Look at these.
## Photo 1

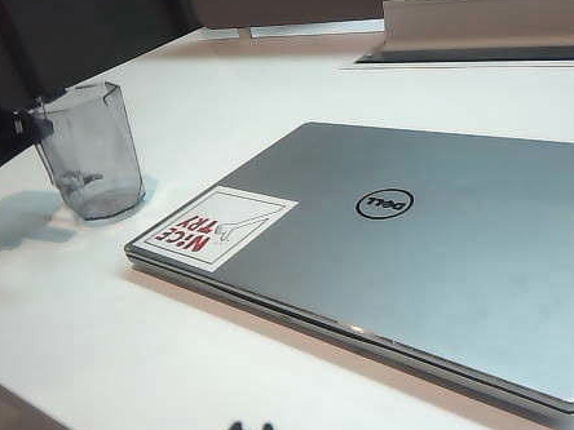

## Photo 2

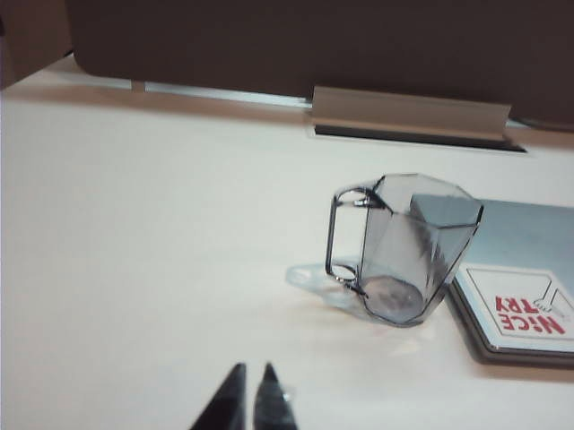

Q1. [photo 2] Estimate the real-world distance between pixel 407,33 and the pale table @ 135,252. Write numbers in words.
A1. fifty-seven centimetres

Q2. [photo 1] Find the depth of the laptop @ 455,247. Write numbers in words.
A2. thirty-four centimetres

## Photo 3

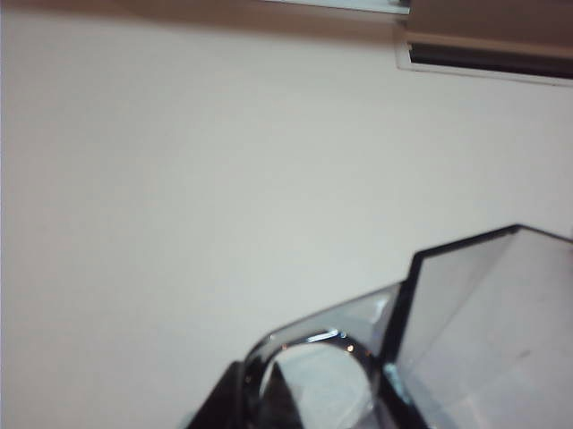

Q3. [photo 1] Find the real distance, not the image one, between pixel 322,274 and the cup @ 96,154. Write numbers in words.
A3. twenty-five centimetres

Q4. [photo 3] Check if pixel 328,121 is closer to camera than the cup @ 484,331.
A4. no

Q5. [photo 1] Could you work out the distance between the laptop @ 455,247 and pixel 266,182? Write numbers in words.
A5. eighteen centimetres

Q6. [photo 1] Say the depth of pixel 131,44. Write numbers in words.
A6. one hundred eighty-six centimetres

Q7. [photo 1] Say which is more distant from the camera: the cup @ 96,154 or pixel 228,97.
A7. pixel 228,97

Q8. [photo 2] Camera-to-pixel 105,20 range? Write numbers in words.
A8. sixty-seven centimetres

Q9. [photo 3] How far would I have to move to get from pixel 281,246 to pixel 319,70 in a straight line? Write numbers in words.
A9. twenty-two centimetres

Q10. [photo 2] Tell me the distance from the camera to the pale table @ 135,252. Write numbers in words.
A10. thirty-six centimetres

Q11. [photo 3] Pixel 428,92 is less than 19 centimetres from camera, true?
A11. no

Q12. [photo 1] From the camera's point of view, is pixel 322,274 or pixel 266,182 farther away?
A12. pixel 266,182

